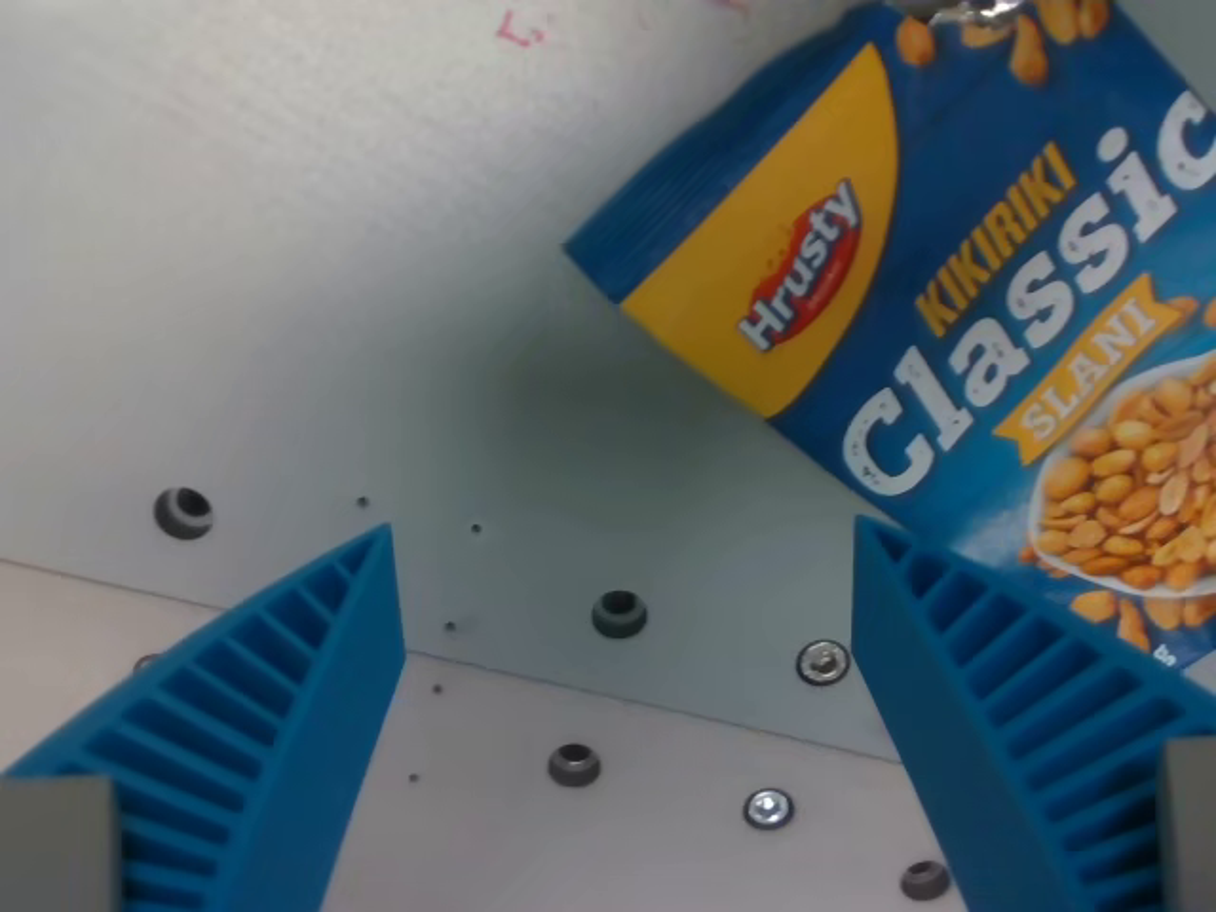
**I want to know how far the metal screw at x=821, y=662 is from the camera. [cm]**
38.1 centimeters

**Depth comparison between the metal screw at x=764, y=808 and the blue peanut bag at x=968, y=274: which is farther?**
the metal screw

